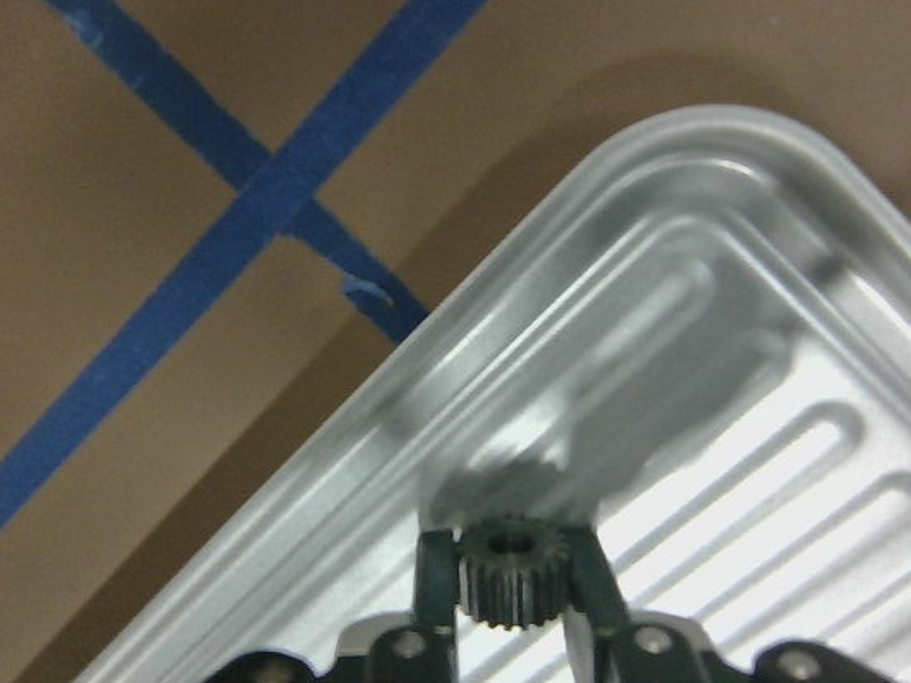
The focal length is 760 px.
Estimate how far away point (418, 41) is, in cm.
12.9
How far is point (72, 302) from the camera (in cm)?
15.0
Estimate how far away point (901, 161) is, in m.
0.127
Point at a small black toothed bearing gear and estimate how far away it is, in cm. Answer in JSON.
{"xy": [512, 556], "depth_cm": 13.9}
